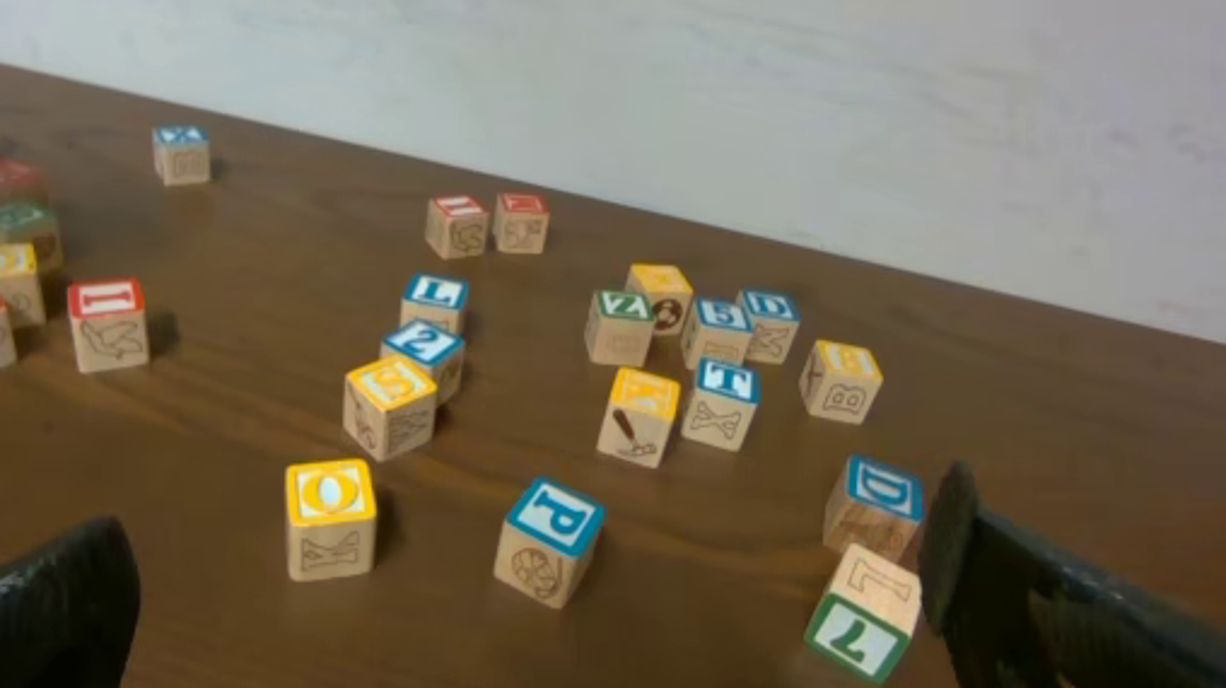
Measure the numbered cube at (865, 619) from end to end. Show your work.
Actual span ≈ 4.2 cm
Opposite edges: (843, 664), (894, 563)
Span in pixels = √((894 − 843)² + (664 − 563)²) = 113 px
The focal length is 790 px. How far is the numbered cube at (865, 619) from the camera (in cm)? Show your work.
Distance from the camera = focal length × actual span / span in pixels = 790 × 4.2 / 113 = 29.4 cm
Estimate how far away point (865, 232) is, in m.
0.597
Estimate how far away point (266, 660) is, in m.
0.254
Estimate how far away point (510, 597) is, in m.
0.290
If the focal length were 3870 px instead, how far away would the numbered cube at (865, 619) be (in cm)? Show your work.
Distance from the camera = focal length × actual span / span in pixels = 3870 × 4.2 / 113 = 143.8 cm
